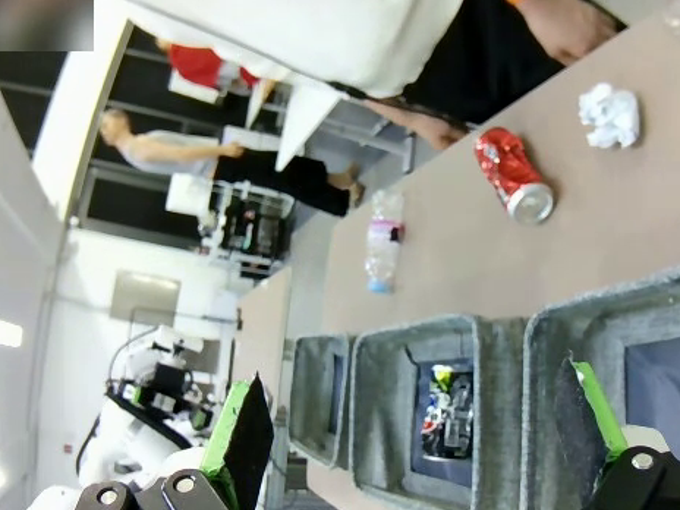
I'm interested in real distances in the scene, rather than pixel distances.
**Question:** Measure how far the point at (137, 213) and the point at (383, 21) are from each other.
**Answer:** 5.34 m.

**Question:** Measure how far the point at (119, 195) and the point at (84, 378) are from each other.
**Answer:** 1.97 m.

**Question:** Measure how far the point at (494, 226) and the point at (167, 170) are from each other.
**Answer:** 2.81 m.

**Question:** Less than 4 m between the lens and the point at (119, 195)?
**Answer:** Nope.

